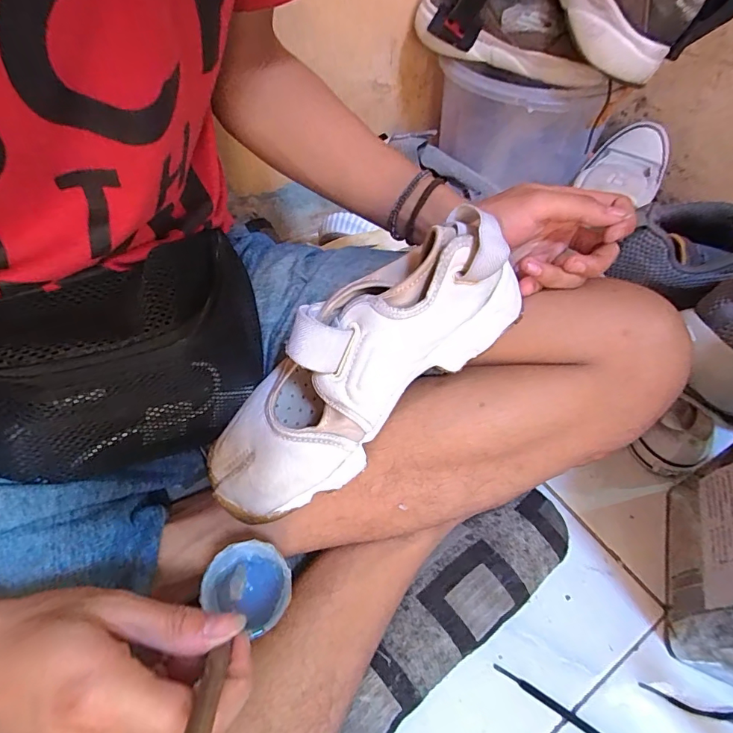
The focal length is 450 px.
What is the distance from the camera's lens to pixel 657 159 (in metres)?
0.567

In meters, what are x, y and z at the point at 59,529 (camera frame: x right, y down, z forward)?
(-0.186, 0.099, 0.271)

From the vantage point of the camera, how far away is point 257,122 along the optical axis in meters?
0.379

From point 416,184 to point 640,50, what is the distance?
27.3 cm

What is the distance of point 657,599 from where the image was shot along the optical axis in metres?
0.393

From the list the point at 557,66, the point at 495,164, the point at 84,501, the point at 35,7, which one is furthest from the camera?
the point at 495,164

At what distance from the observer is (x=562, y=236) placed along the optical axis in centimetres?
34.4

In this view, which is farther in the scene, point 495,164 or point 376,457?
point 495,164

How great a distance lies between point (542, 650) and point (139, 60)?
471 mm

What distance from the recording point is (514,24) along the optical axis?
1.673 ft

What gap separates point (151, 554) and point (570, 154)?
2.136 feet

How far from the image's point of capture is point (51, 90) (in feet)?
0.600

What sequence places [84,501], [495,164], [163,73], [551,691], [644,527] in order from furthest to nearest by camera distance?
[495,164] > [644,527] > [551,691] > [84,501] > [163,73]

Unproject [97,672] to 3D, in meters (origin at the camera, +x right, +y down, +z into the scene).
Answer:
(-0.109, 0.124, 0.182)

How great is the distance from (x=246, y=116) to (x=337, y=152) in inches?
3.38

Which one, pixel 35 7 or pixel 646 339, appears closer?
pixel 35 7

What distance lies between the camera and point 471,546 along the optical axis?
0.375m

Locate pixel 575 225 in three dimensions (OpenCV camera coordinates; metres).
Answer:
(0.157, -0.106, 0.337)

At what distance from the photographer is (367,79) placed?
60.2 cm

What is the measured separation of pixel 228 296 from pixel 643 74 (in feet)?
1.471

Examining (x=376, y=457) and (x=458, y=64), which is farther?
(x=458, y=64)

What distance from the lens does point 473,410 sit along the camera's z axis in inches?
12.19

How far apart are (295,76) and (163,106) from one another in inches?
7.82
